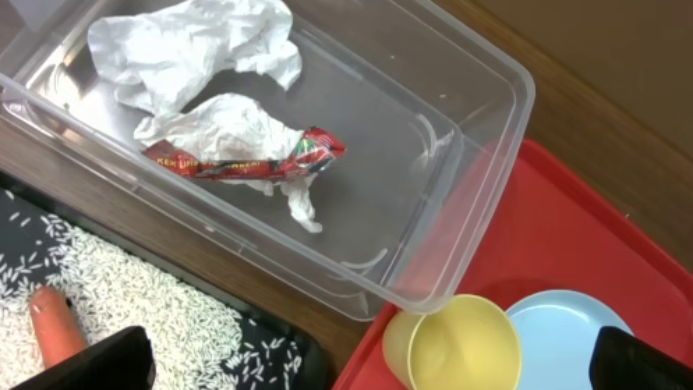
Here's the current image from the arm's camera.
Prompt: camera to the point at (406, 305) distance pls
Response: 25.3 cm

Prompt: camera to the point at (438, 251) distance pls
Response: 30.1 cm

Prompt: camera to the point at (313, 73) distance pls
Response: 37.5 cm

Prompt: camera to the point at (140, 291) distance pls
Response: 31.1 cm

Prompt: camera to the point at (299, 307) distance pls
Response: 33.6 cm

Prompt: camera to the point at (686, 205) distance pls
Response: 45.6 cm

